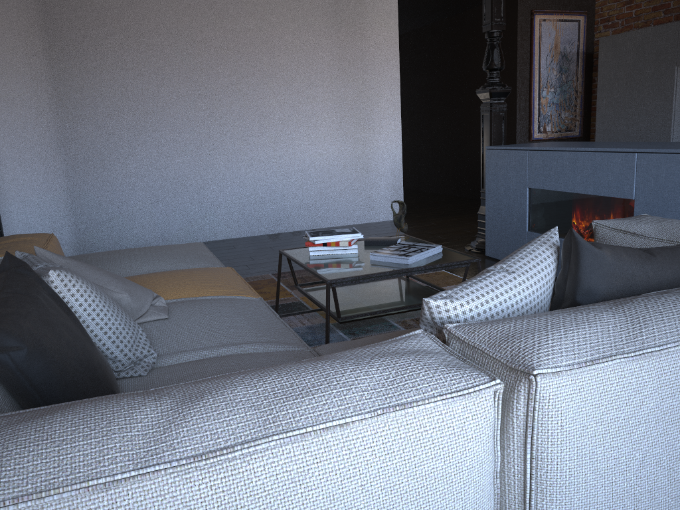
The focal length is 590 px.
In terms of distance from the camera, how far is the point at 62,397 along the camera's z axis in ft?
3.96

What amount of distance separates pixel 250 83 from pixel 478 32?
3.29 metres

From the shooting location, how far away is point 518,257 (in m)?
1.35

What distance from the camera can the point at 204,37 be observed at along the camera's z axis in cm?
551

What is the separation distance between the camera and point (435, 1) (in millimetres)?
6904

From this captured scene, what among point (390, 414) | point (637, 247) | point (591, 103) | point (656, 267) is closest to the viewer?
point (390, 414)

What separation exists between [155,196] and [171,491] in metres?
5.20

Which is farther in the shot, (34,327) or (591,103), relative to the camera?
(591,103)

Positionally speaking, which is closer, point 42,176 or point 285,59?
point 42,176

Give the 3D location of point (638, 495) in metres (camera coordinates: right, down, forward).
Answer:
(0.50, 0.39, 0.98)

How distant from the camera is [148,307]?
202cm

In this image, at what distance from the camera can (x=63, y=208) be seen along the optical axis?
534 cm

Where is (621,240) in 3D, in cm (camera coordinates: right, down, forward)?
(97, -6, 203)

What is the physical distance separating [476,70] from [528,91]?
902 mm

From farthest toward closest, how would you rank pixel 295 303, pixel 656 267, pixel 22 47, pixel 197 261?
pixel 22 47
pixel 295 303
pixel 197 261
pixel 656 267

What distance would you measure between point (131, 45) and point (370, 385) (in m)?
5.26

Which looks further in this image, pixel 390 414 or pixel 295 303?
pixel 295 303

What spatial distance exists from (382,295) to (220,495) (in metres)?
2.26

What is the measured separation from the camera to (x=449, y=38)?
7.99 m

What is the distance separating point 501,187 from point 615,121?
265 centimetres

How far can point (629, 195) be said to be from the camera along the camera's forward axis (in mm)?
3185

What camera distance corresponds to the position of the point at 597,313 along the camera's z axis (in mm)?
1105

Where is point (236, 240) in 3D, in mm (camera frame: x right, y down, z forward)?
(-1019, -179, 5811)
